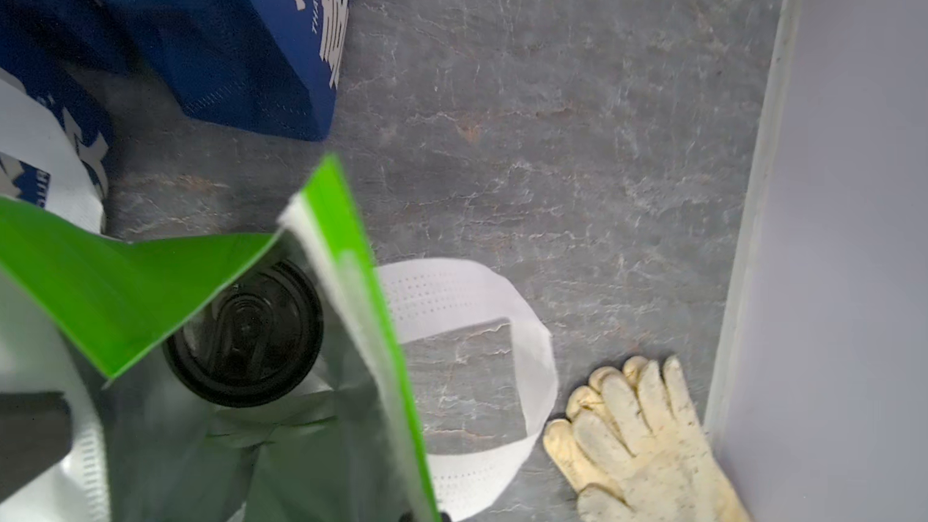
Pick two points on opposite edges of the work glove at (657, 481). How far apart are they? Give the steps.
Actual size ≈ 15.1 cm
Opposite edges: (580, 517), (713, 457)
Apparent size = √((713 − 580)² + (517 − 457)²) = 146 px
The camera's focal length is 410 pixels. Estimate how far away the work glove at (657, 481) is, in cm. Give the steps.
Distance from the camera = focal length × actual size / apparent size = 410 × 15.1 / 146 = 42.4 cm
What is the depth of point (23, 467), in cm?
8.8
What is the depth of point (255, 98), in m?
0.312
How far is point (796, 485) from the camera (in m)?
0.416
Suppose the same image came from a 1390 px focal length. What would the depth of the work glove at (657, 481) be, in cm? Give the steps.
Distance from the camera = focal length × actual size / apparent size = 1390 × 15.1 / 146 = 143.8 cm
